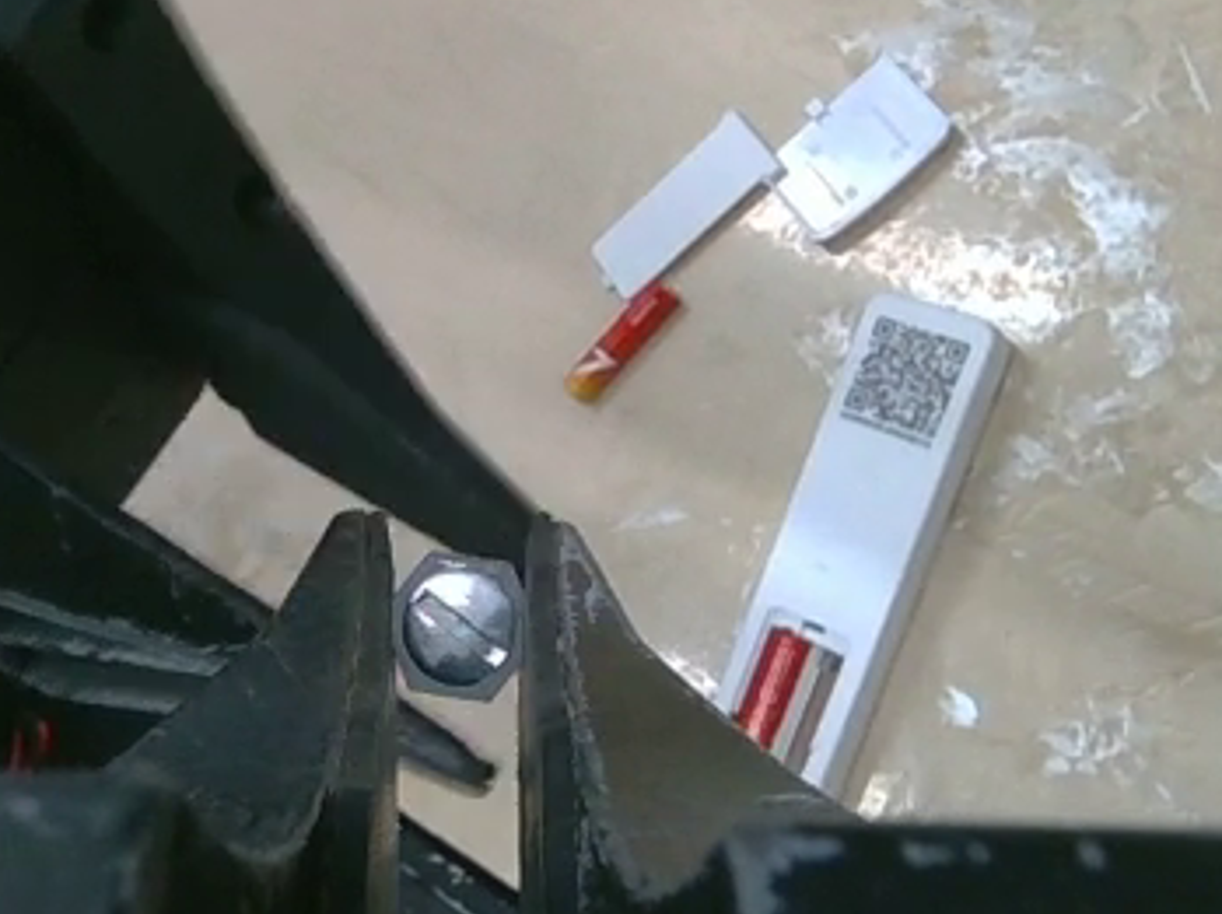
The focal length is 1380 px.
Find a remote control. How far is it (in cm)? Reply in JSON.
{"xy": [877, 509], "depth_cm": 35.0}
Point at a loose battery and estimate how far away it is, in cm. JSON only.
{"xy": [618, 344], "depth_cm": 41.3}
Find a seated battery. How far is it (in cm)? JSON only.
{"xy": [775, 674], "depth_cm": 35.7}
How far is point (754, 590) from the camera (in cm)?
38.4
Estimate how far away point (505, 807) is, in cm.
41.6
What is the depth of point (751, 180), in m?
0.402
